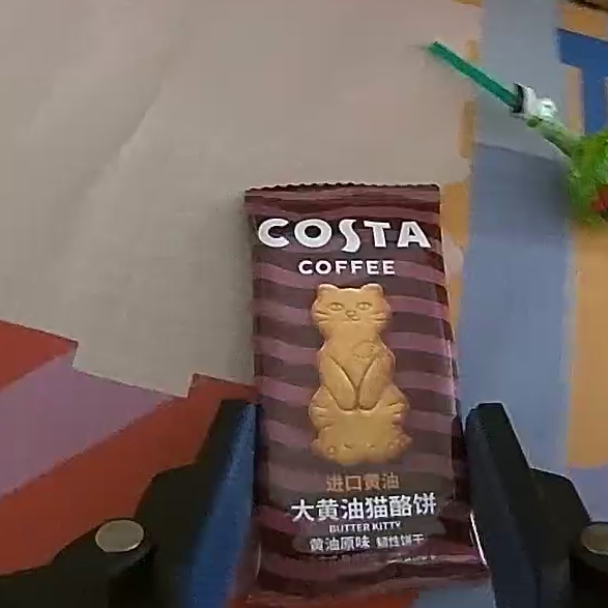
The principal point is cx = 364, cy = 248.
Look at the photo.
### What would the coordinates of the dark striped Costa biscuit packet be in the camera's reference frame (x right, y down, z forward), in mm?
(0, 42, 113)

